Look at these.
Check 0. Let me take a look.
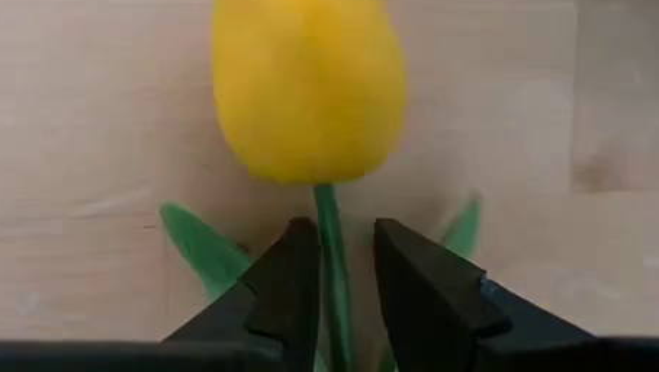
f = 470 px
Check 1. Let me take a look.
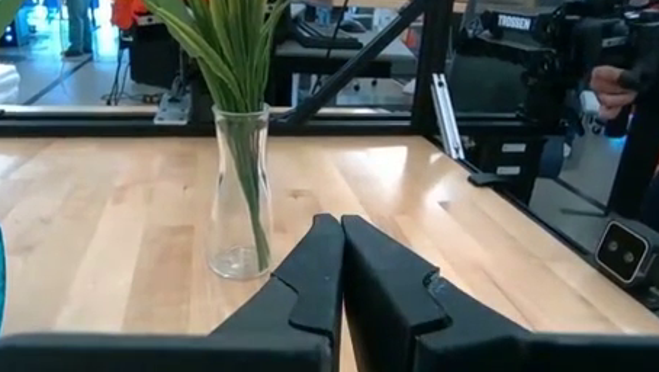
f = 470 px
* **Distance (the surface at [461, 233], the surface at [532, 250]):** 2.7 inches.
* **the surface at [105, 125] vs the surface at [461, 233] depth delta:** 7.7 inches.
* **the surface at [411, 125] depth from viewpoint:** 32.9 inches.
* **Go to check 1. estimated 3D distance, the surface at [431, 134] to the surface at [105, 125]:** 21.3 inches.
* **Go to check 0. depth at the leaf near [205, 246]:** 4.1 inches.
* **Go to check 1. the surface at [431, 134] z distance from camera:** 32.8 inches.
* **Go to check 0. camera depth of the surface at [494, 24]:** 4.3 inches.
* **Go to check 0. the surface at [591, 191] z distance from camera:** 4.8 inches.
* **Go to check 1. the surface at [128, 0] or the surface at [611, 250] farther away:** The surface at [611, 250].
